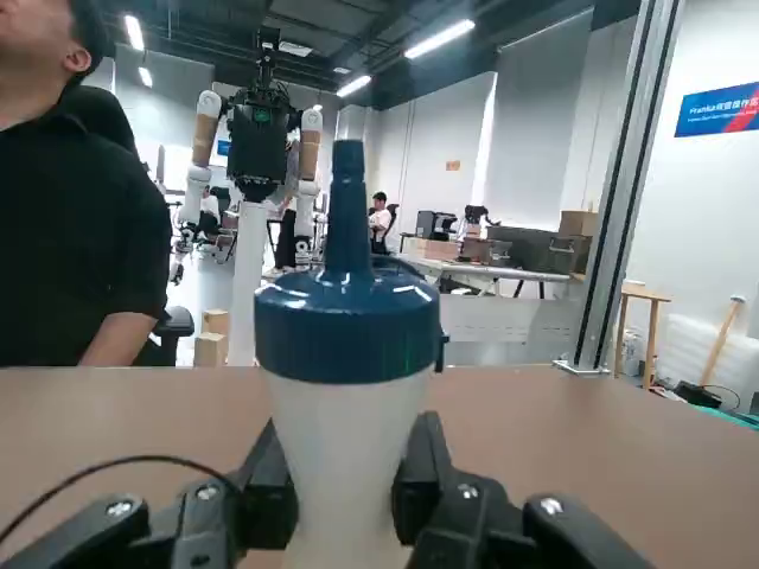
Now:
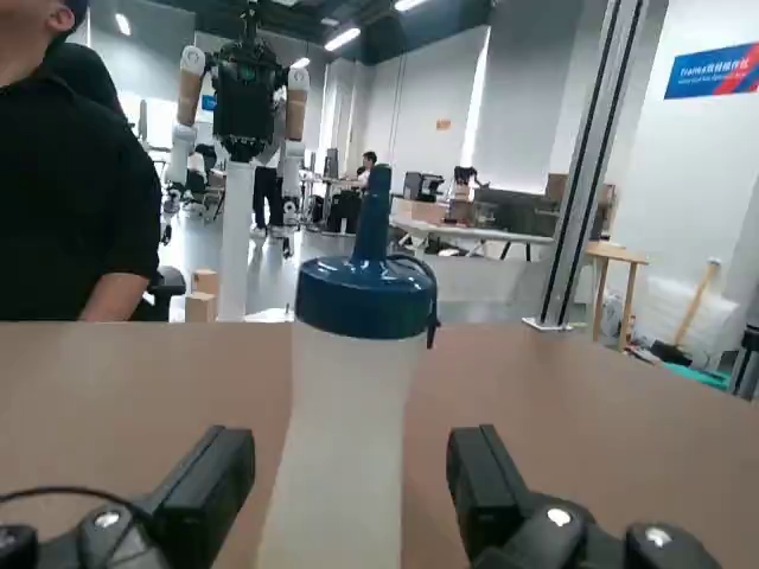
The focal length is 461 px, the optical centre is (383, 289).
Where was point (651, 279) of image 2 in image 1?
[673, 317]
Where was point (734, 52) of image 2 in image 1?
[742, 91]
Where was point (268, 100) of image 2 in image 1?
[282, 141]
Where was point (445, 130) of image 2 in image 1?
[454, 171]
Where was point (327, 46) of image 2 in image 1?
[339, 93]
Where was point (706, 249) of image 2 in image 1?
[727, 286]
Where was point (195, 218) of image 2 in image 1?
[208, 259]
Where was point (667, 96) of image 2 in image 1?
[677, 134]
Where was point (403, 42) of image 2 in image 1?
[412, 88]
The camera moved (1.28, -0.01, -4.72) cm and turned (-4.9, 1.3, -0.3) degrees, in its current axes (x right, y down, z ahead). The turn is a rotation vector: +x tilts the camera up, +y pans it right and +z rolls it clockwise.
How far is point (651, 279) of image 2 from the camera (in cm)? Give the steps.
Same point in image 1: (673, 317)
Lens distortion: small
Corrected for the turn = (673, 317) rotated by (4.9, -1.3, 0.3) degrees = (658, 279)
Parallax in x = 658 - 651 = 7 px, too small to triangulate
Depth ≈ 331.1 cm
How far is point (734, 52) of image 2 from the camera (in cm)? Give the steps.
Same point in image 1: (742, 91)
Lens distortion: small
Corrected for the turn = (742, 91) rotated by (4.9, -1.3, 0.3) degrees = (741, 48)
Parallax in x = 741 - 734 = 7 px, too small to triangulate
Depth ≈ 283.3 cm
